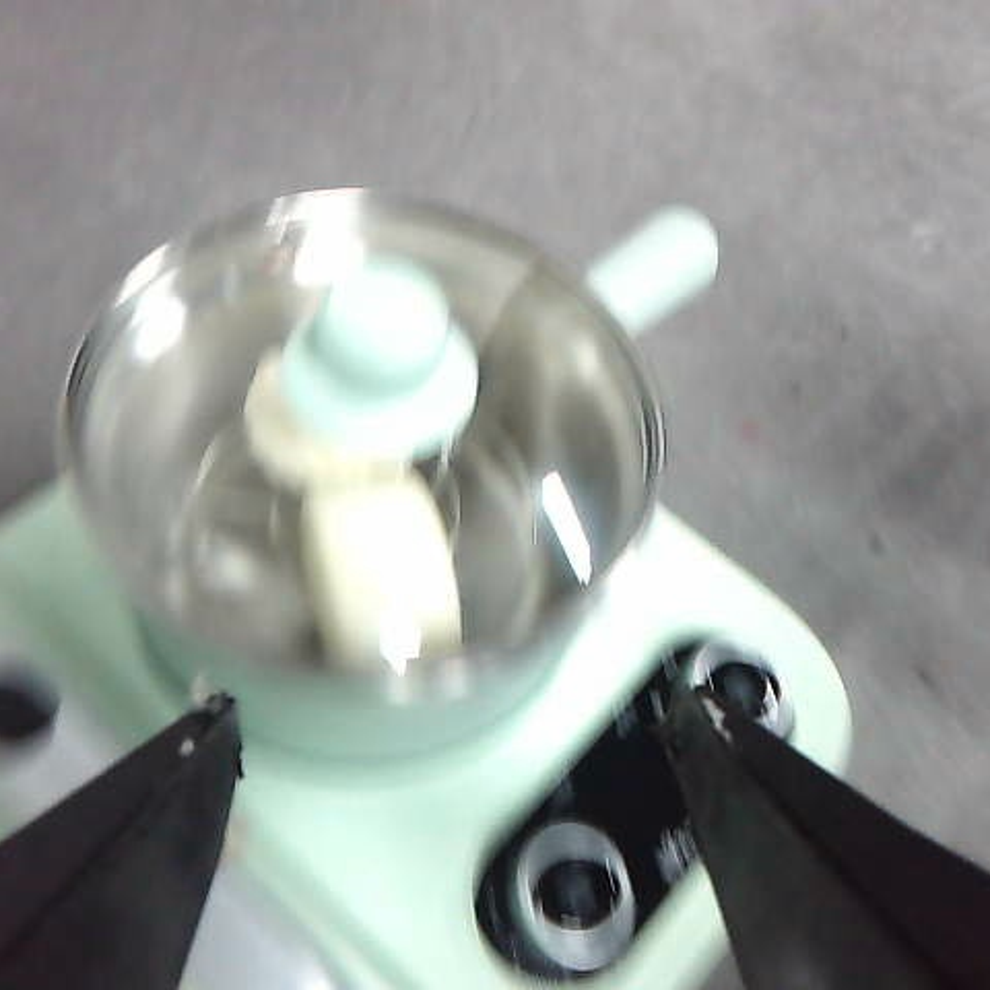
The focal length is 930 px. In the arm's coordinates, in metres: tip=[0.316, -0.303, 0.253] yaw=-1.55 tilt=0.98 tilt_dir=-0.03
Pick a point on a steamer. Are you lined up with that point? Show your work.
Steamer: at (407, 722)
Going straight down, the gripper lands at: (421, 928)
Error right in the picture ≈ -0.006 m
Error up in the picture ≈ 0.035 m
Picture right, in the arm's axes = (cos(yaw), sin(yaw)) = (cos(-1.55), sin(-1.55)) = (0.021, -1.000)
Picture up, in the arm's axes = (-sin(yaw), cos(yaw)) = (1.000, 0.021)
Move = error right * picture right + error up * picture up = -0.006 * (0.021, -1.000) + 0.035 * (1.000, 0.021) = (0.035, 0.007) m
New position = tip + move = (0.316, -0.303) + (0.035, 0.007) = (0.351, -0.296) m
Length of the move = sqrt(0.035^2 + 0.007^2) = 0.036 m
Lined up (within 0.02 m)? 0.036 >= 0.02, so no
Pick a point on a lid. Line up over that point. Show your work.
Lid: at (386, 568)
Going straight down, the gripper lands at: (421, 928)
Error right in the picture ≈ -0.013 m
Error up in the picture ≈ 0.076 m
Picture right, in the arm's axes = (cos(yaw), sin(yaw)) = (cos(-1.55), sin(-1.55)) = (0.021, -1.000)
Picture up, in the arm's axes = (-sin(yaw), cos(yaw)) = (1.000, 0.021)
Move = error right * picture right + error up * picture up = -0.013 * (0.021, -1.000) + 0.076 * (1.000, 0.021) = (0.076, 0.015) m
New position = tip + move = (0.316, -0.303) + (0.076, 0.015) = (0.392, -0.288) m
Length of the move = sqrt(0.076^2 + 0.015^2) = 0.077 m
Lined up to begin with (within 0.02 m)? 0.077 >= 0.02, so no
